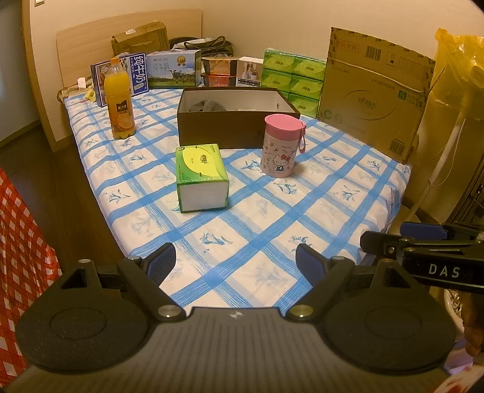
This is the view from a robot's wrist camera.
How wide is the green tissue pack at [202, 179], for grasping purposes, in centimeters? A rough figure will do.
10 cm
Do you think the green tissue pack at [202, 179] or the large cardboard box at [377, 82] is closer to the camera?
the green tissue pack
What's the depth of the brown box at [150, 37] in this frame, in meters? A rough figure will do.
1.34 m
